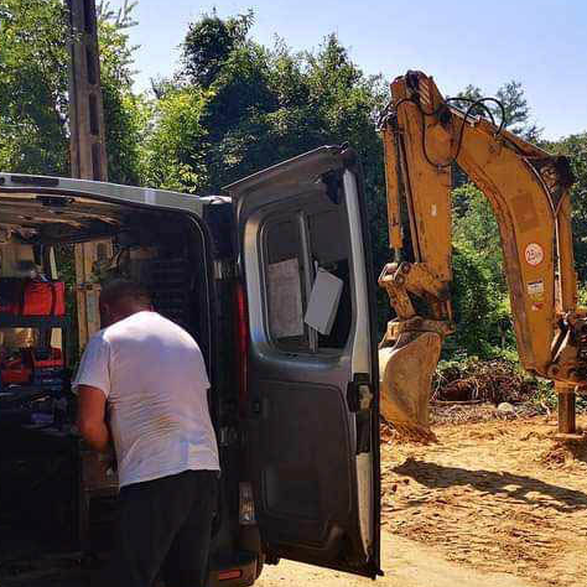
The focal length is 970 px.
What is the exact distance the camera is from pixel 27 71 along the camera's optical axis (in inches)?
592

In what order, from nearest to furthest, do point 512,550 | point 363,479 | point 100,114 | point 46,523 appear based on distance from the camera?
point 363,479 → point 46,523 → point 512,550 → point 100,114

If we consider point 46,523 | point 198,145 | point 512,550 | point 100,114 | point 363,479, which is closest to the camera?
point 363,479

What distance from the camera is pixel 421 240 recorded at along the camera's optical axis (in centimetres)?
922

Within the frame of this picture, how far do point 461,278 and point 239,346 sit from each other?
51.4ft

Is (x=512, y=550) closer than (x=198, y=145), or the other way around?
(x=512, y=550)

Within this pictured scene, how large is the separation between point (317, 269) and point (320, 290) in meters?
0.11

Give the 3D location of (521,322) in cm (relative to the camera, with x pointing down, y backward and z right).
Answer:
(30, -985, 236)

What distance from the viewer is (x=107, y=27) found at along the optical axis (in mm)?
17061

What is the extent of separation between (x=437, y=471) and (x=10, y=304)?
14.4ft

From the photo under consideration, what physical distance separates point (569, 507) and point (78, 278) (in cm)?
488

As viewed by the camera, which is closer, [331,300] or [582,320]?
[331,300]

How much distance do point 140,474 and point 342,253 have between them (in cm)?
132

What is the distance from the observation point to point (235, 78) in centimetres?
2888

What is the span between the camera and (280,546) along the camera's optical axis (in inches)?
177

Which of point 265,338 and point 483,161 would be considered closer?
point 265,338

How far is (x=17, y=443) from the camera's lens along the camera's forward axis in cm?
553

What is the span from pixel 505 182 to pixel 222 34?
22.1m

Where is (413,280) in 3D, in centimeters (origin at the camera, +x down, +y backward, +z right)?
(-12, -906, 112)

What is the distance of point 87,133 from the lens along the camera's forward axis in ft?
37.6

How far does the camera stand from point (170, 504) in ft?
12.9

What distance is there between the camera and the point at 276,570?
6.12 m

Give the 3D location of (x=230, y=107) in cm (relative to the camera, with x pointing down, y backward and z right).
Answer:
(-545, -2878, -181)
